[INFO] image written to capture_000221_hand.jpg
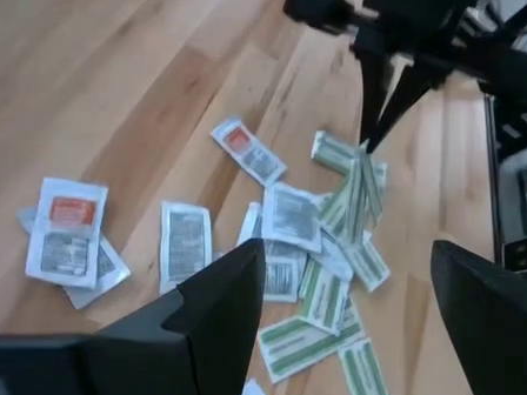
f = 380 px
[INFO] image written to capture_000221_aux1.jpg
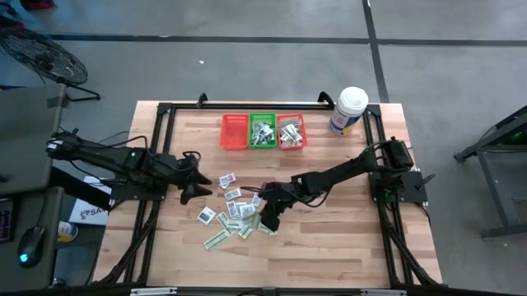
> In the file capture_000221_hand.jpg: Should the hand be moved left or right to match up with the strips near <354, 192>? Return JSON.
{"estimate": "right"}
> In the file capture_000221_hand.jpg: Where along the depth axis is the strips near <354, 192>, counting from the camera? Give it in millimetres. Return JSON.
{"estimate_mm": 361}
